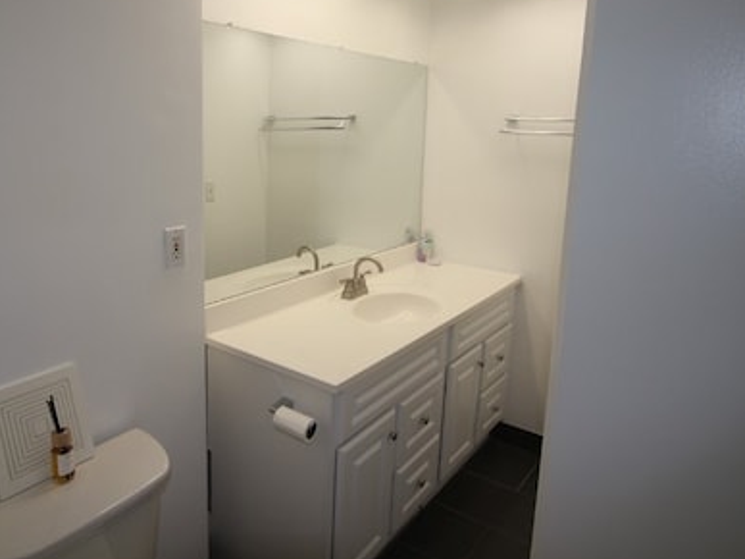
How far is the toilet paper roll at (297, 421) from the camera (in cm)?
149.6
